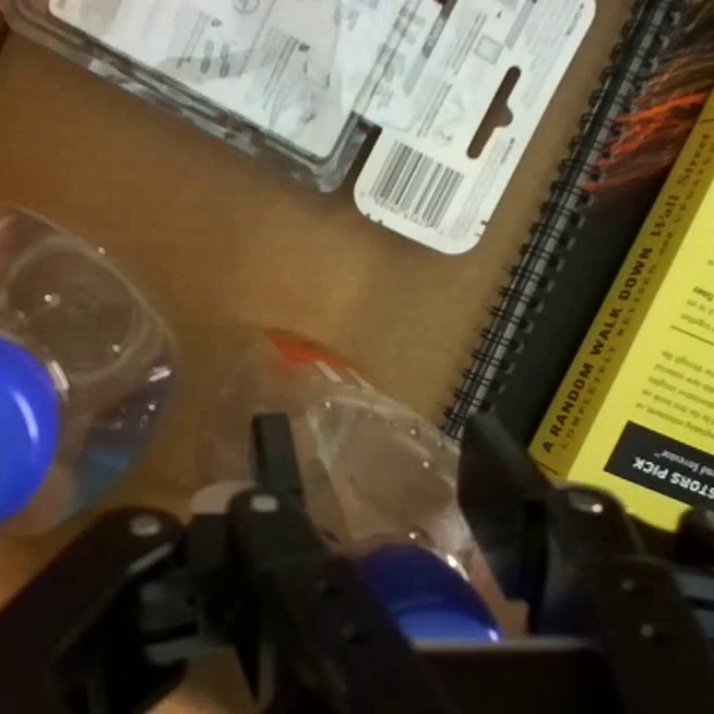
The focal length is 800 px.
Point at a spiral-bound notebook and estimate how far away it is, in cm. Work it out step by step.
Position in the image: (674, 52)
Edges: (550, 192), (636, 235)
Size in pixels = √((636 - 550)² + (235 - 192)²) = 96 px
True size ≈ 3.6 cm
Depth = focal length · true size / size in pixels = 800 · 3.6 / 96 = 30.0 cm
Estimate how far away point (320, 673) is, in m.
0.083
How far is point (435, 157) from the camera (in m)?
0.274
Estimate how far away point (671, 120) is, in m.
0.290
